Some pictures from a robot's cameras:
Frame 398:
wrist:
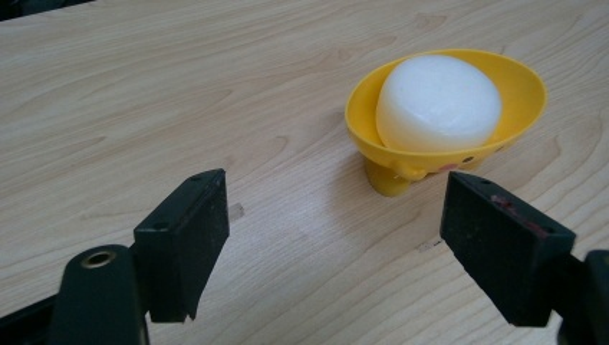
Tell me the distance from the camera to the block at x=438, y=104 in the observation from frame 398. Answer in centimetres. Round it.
16

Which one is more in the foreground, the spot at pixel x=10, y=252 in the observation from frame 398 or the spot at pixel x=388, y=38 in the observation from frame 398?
spot at pixel x=10, y=252 in the observation from frame 398

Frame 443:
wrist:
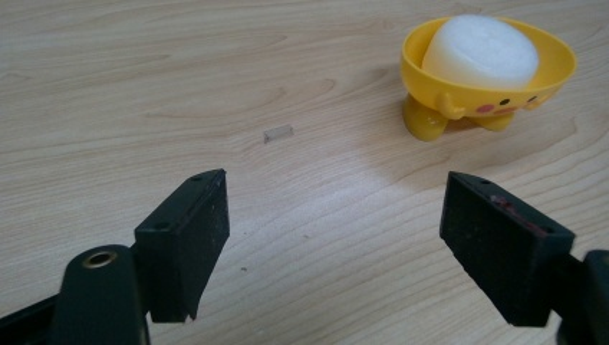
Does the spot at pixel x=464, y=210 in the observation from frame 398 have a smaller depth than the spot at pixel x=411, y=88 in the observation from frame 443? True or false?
True

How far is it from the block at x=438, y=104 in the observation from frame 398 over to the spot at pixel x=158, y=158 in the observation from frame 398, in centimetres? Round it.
18

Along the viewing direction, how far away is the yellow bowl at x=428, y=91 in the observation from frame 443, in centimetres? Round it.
19

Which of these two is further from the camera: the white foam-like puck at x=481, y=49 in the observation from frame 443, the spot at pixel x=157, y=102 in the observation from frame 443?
spot at pixel x=157, y=102 in the observation from frame 443

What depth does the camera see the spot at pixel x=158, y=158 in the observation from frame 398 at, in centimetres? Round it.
21

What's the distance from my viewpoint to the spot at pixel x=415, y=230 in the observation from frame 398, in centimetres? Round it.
19

